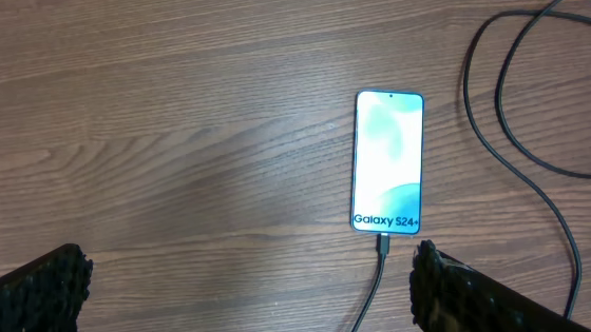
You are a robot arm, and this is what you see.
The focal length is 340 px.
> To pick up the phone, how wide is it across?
About 7.3 centimetres.
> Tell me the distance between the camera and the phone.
About 38.6 centimetres.
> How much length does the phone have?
About 15.8 centimetres.
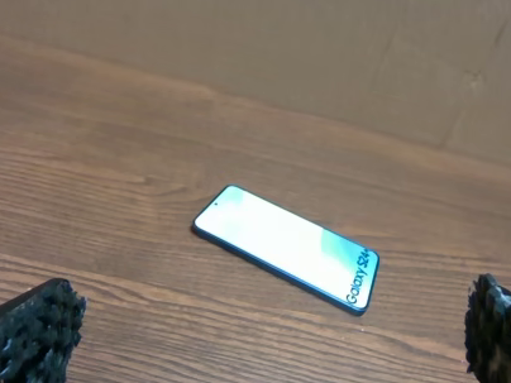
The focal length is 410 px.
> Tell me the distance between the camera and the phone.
About 34.5 centimetres.
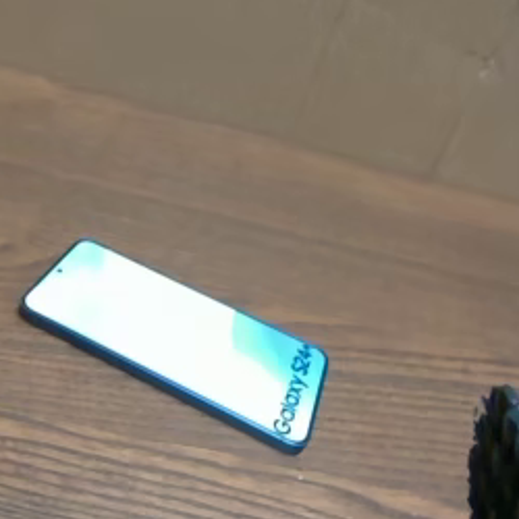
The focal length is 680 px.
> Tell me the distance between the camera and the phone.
About 34.5 centimetres.
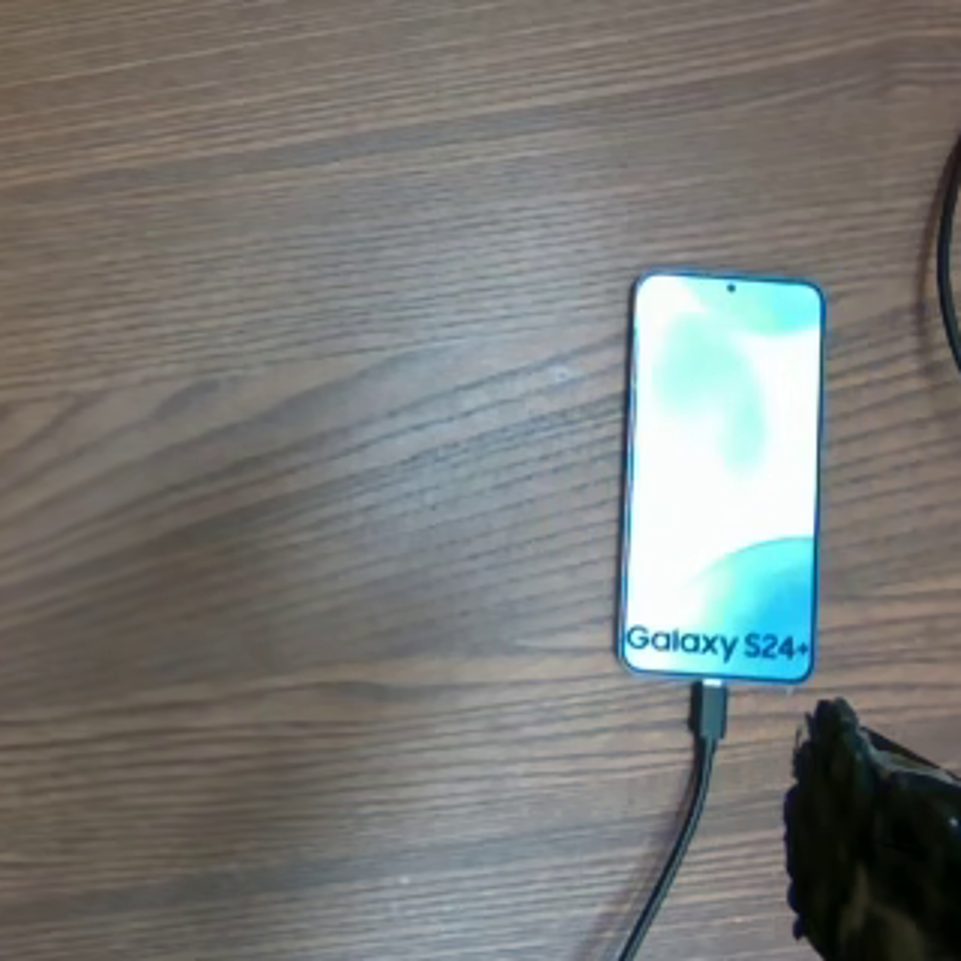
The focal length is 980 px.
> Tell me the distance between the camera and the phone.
About 38.6 centimetres.
